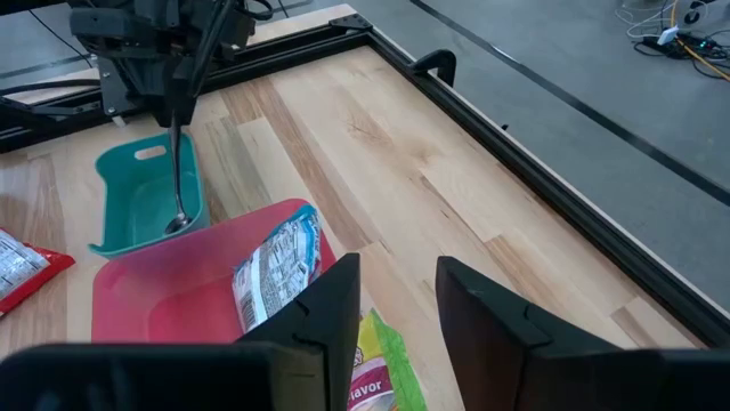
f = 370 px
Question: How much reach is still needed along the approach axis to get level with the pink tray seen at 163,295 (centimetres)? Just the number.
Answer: 20.5

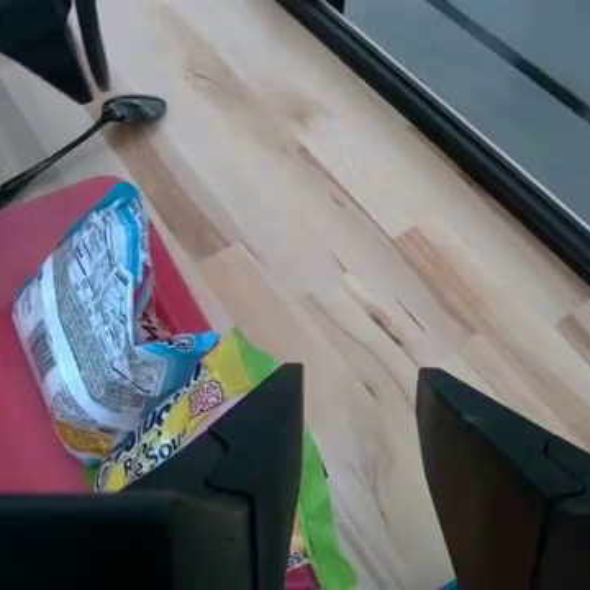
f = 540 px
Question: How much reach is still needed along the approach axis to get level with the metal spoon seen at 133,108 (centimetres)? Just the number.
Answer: 35.8

